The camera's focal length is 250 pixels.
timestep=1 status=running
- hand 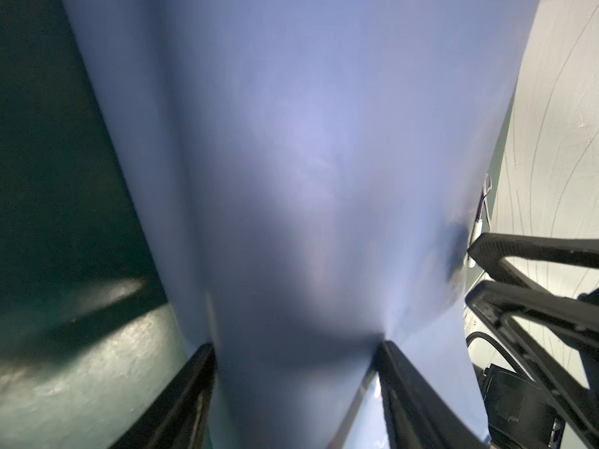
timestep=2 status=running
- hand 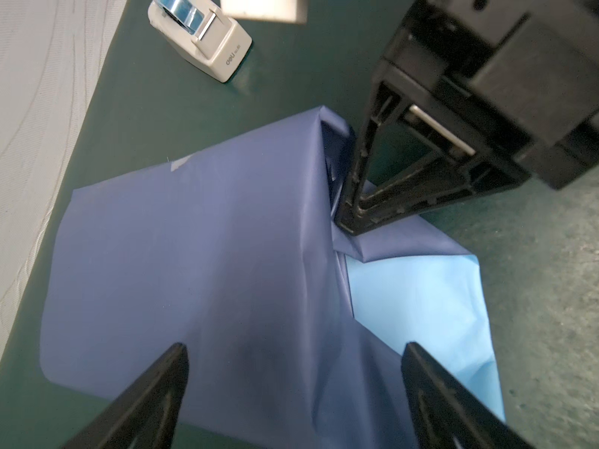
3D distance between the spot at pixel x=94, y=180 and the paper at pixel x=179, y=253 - 29.3 centimeters.
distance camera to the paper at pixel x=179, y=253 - 16.1 centimeters.
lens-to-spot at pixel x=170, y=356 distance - 8.5 centimeters.
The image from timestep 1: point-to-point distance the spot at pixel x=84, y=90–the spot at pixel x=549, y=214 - 69.9 centimeters.
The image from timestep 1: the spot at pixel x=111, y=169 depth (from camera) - 8.8 centimeters.
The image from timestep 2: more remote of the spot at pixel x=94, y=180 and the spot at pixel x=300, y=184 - The spot at pixel x=94, y=180.
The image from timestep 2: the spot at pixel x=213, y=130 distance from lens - 25.6 centimeters.
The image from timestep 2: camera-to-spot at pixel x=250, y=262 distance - 13.7 centimeters.
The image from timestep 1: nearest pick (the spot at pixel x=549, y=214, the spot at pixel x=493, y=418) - The spot at pixel x=493, y=418.
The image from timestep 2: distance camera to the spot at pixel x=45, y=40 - 34.6 centimeters.
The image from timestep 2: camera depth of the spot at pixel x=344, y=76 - 20.0 centimeters.
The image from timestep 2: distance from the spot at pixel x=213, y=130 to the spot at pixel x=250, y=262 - 17.4 centimeters.
